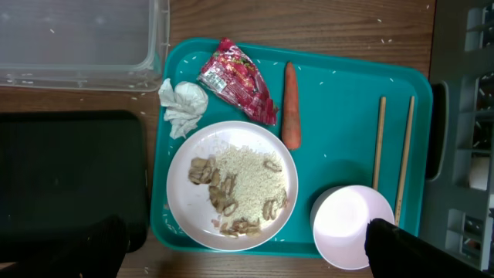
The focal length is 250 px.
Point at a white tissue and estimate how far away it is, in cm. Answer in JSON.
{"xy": [184, 103], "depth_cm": 33.1}
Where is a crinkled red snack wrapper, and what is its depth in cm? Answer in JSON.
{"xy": [230, 76], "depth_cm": 35.2}
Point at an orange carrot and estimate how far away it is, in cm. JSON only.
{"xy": [290, 126], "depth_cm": 35.7}
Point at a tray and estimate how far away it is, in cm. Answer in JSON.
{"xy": [343, 84], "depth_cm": 39.0}
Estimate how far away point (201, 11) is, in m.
0.37
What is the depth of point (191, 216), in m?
0.36
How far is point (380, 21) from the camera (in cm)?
39.8
